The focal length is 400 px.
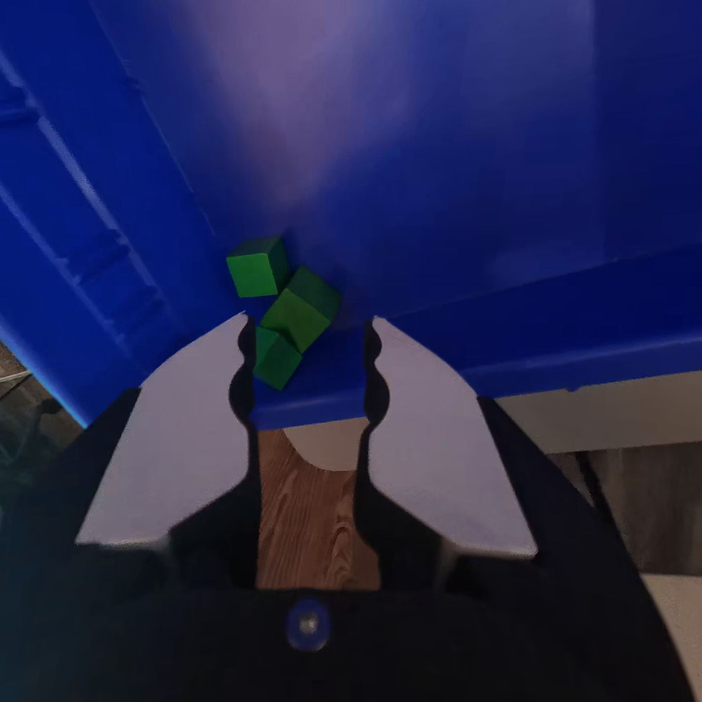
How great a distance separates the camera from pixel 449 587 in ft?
0.223

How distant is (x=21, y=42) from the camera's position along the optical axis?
11.3 cm

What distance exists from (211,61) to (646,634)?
0.631ft

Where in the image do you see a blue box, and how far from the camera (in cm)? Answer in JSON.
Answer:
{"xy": [504, 134], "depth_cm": 14.6}

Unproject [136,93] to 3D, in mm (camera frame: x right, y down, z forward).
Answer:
(-87, -104, 151)

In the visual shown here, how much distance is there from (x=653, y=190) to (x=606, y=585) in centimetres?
14.3

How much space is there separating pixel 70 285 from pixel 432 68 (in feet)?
0.458

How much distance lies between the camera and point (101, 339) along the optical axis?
0.125m

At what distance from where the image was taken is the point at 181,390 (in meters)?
0.088

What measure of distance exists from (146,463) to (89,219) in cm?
10.1

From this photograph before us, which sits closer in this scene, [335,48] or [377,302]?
[335,48]

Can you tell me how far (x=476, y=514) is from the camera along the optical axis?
70mm

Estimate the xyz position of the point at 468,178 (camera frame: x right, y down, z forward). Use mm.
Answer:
(43, -65, 156)

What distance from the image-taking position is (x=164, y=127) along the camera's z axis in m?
0.159

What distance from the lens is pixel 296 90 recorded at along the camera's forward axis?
0.145 m

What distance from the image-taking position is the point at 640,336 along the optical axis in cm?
13.6

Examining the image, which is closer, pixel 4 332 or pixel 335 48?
pixel 4 332
